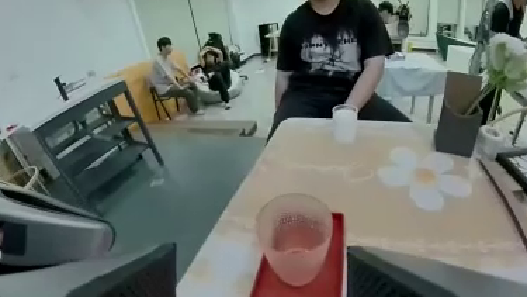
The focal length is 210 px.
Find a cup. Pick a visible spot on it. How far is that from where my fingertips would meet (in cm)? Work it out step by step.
Where the fingertips would meet: at (246, 239), depth ≈ 10.7 cm
Cup: at (345, 114), depth ≈ 44.5 cm
Forward = object depth - fingertip depth = 44.5 - 10.7 = 33.8 cm
Right of the fingertips ≈ 19.4 cm
Down from the fingertips ≈ -10.8 cm
Distance = √(forward² + right² + down²) = √(33.8² + 19.4² + (-10.8)²) = 40.4 cm
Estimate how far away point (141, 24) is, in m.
2.87
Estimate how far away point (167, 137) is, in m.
2.21
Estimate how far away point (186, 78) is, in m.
3.08
